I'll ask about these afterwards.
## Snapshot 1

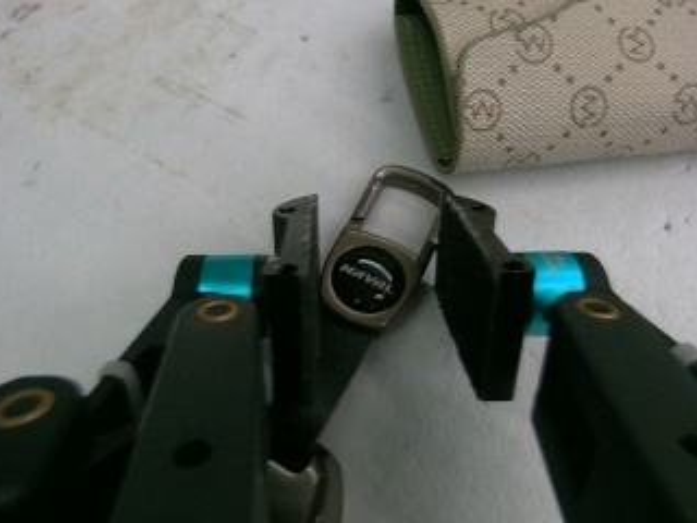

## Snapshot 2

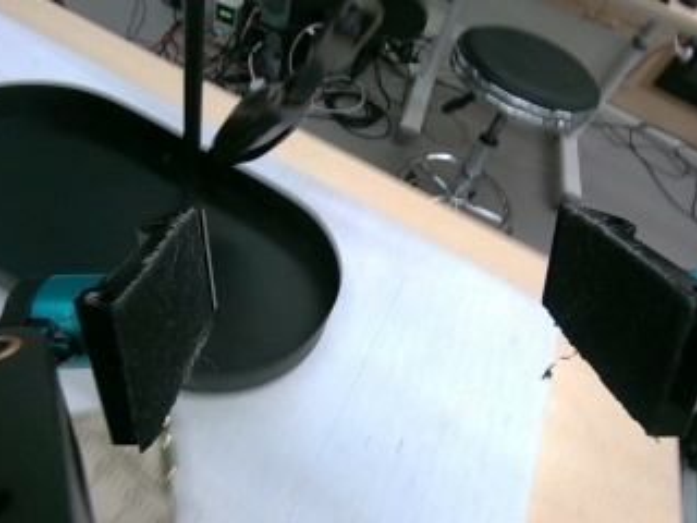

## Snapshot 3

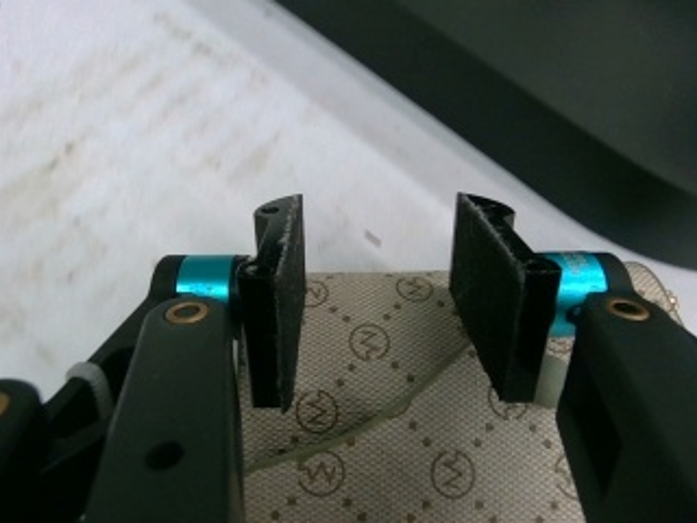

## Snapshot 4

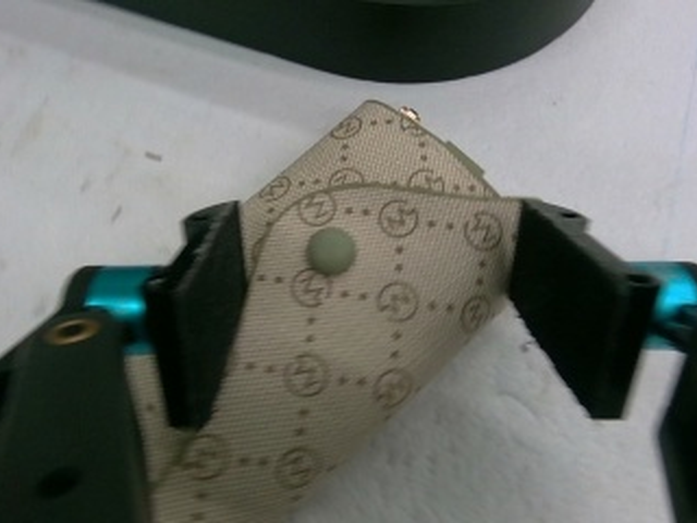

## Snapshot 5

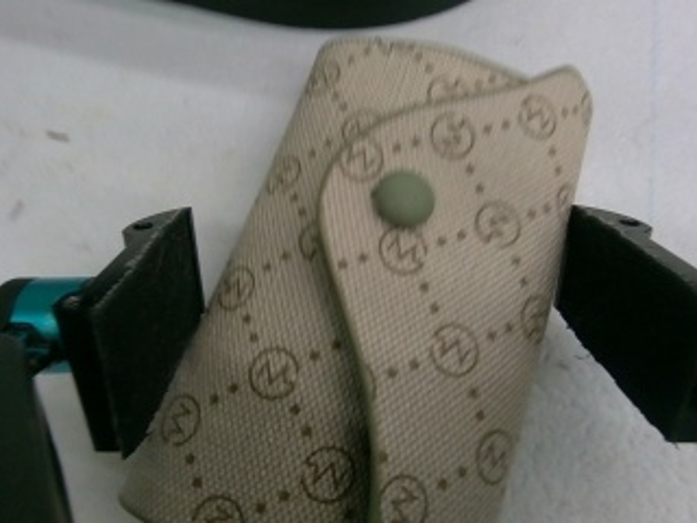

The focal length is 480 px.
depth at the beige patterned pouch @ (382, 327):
7.2 centimeters
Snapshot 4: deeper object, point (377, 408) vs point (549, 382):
point (549, 382)
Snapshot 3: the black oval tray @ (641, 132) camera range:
16.0 centimeters
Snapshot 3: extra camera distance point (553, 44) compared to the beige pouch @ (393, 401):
6.0 centimeters
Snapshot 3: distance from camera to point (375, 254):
13.4 centimeters
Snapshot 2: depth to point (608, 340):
9.1 centimeters
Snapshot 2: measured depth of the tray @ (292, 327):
30.5 centimeters
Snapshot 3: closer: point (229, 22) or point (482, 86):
point (482, 86)
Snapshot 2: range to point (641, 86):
219.5 centimeters
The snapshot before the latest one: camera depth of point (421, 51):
13.9 centimeters
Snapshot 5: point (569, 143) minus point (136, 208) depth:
-2.1 centimeters
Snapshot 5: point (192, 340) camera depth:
8.1 centimeters
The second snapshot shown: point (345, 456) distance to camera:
26.7 centimeters
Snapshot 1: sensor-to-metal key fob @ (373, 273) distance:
9.7 centimeters
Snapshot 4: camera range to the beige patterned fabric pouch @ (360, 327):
9.3 centimeters
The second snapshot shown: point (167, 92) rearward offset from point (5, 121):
8.1 centimeters
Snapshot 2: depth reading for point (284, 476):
25.3 centimeters
